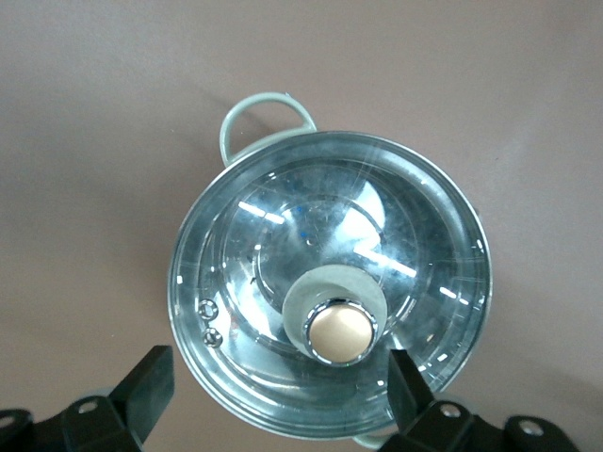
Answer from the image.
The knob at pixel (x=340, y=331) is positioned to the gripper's right.
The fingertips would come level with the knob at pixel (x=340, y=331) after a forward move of 5 centimeters.
